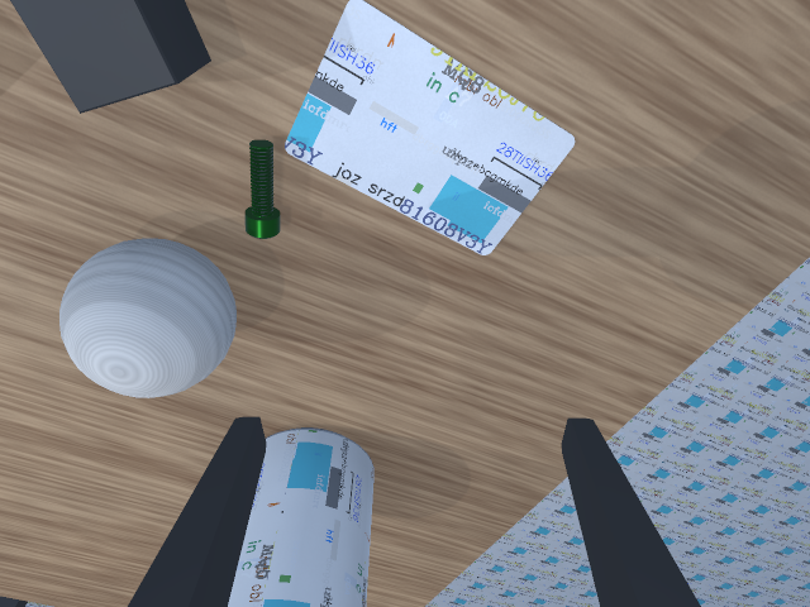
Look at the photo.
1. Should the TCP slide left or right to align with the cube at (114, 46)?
left
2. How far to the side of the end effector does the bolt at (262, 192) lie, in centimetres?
5.2 left
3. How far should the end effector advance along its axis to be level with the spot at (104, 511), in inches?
4.0
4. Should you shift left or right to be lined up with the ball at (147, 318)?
left
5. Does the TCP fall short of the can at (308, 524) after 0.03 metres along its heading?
Yes
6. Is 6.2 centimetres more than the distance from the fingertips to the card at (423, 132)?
No
